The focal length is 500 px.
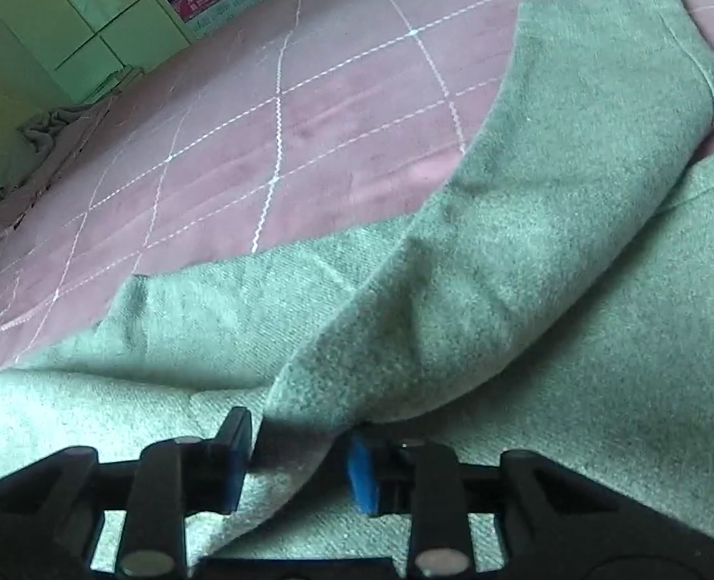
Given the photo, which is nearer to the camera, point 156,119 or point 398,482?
point 398,482

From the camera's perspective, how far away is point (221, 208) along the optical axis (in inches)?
16.13

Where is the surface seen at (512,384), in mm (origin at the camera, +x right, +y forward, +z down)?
(51, 156, 30)

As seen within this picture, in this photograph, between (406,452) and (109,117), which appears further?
(109,117)

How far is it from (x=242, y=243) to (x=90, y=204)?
416mm

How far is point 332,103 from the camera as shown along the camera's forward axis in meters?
0.440

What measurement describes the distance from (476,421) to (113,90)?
191.1 cm

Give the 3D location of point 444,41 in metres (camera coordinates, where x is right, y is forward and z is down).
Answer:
(0.085, 0.414, -0.224)

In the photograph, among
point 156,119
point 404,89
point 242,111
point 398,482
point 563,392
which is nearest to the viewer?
point 398,482

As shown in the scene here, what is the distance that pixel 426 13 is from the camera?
19.36 inches

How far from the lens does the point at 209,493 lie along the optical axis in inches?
3.77

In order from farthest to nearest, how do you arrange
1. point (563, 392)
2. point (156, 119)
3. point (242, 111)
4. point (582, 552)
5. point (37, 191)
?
1. point (37, 191)
2. point (156, 119)
3. point (242, 111)
4. point (563, 392)
5. point (582, 552)

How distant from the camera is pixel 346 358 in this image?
0.138m

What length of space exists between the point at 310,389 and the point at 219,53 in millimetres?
931

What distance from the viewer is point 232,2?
1.678 m

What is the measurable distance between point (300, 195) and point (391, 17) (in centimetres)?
32.0

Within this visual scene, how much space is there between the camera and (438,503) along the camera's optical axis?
0.249ft

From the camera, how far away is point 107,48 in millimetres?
1717

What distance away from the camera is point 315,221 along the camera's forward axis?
0.322 m

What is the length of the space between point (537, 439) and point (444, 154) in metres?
0.205

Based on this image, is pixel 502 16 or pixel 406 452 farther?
pixel 502 16

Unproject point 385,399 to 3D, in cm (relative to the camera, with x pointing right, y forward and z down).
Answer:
(0.8, 13.7, 3.0)

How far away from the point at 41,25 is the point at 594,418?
227.7 centimetres
